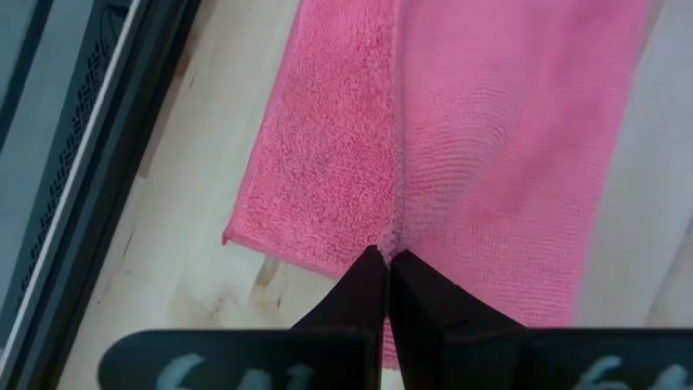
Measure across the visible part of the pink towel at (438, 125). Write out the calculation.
True span ≈ 16.3 cm
Edge pixels: (275, 83), (605, 168)
Span in the image = sqrt((605 - 275)^2 + (168 - 83)^2) = 341 px
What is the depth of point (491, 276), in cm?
14.8
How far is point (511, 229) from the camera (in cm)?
14.9
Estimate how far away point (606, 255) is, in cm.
15.6
